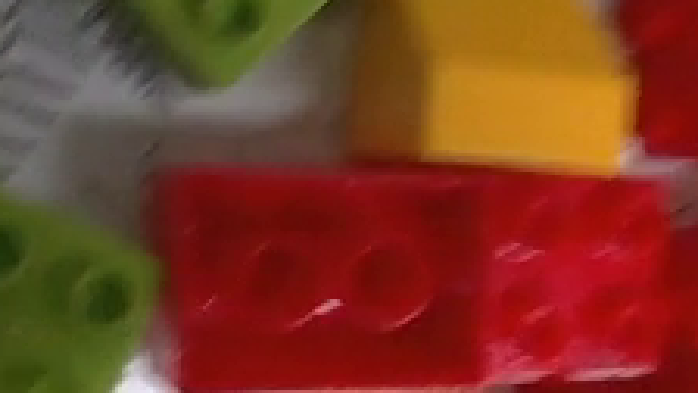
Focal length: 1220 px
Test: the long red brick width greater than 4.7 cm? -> no
